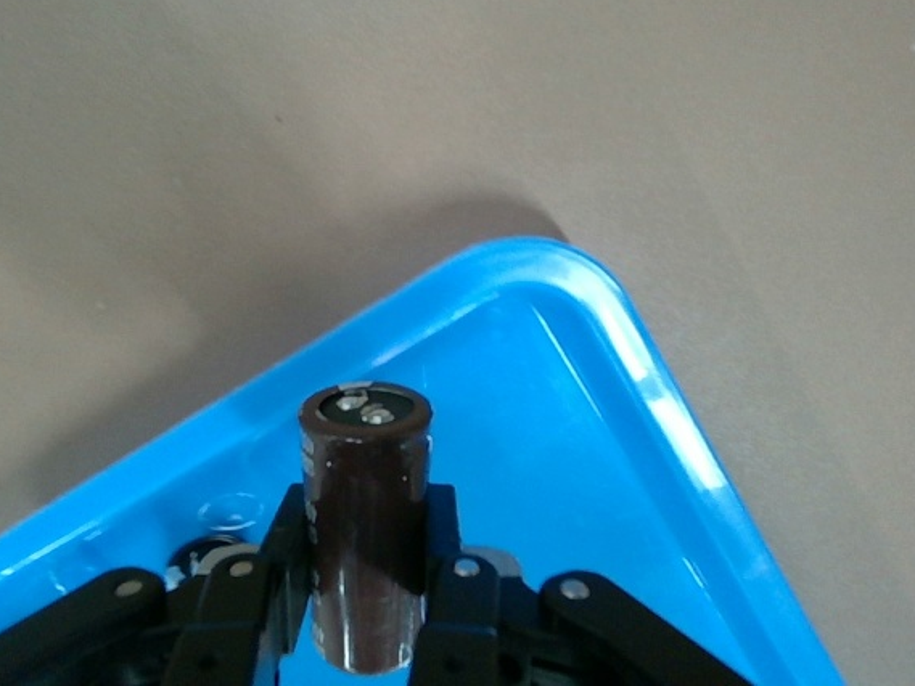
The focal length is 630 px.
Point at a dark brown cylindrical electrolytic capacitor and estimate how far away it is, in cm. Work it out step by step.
Position in the image: (367, 518)
Endpoints: (309, 528), (426, 528)
Span in the image = 426 - 309 = 117 px
Actual span ≈ 2.7 cm
Depth = focal length · actual span / span in the image = 630 · 2.7 / 117 = 14.5 cm
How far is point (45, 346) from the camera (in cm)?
22.0
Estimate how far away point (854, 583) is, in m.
0.24
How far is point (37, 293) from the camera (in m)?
0.21
